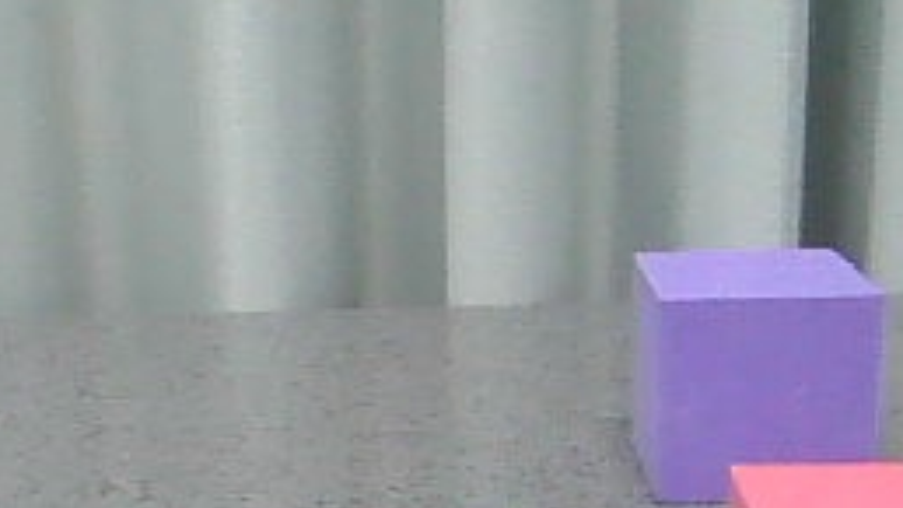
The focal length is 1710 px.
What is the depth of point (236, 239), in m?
0.706
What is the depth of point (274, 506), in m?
0.495
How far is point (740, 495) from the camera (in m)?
0.323
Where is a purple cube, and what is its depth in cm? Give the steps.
Pixel: (761, 341)
Opposite edges: (638, 374), (880, 374)
Size in the image = 880 − 638 = 242 px
Physical size ≈ 6.6 cm
Depth = focal length × physical size / size in the image = 1710 × 6.6 / 242 = 46.6 cm
